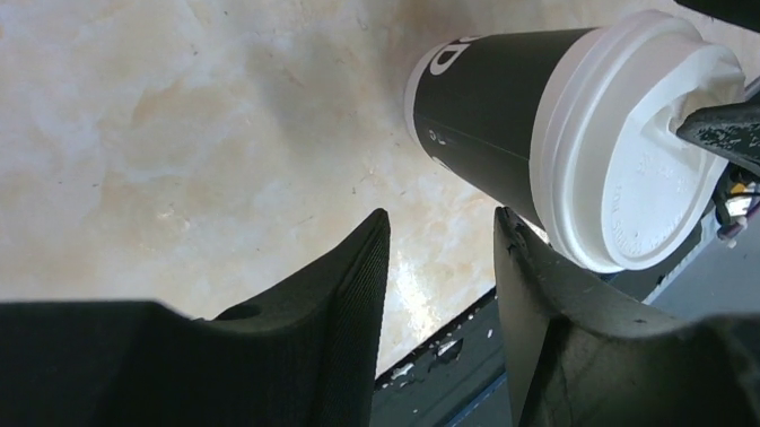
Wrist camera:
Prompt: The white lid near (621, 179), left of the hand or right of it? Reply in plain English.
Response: Going by the photo, right.

